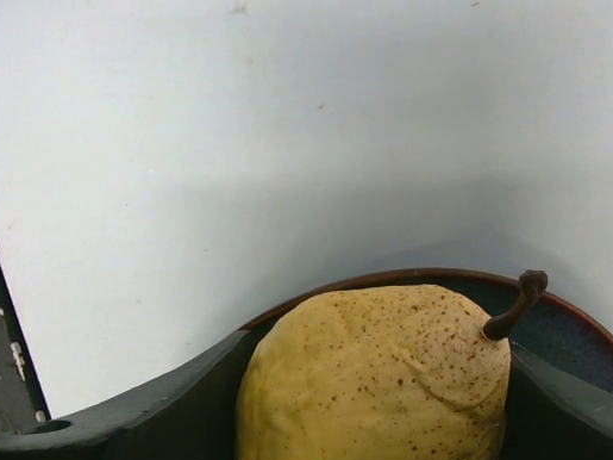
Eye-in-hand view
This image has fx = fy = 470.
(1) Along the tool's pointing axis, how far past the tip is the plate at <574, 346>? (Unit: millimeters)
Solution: Along the gripper's pointing direction, the plate at <574, 346> lies ahead of the fingertips by 7mm.
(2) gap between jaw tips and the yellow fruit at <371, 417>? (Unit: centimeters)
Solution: The yellow fruit at <371, 417> sits 5.7cm from the gripper's fingertips.
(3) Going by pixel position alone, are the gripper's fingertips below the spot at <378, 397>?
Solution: No.
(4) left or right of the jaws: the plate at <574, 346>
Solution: To bring the tool in line with the plate at <574, 346>, nudge it right.
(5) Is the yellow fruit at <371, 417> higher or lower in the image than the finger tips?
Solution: In the image, the yellow fruit at <371, 417> appears lower than the finger tips.
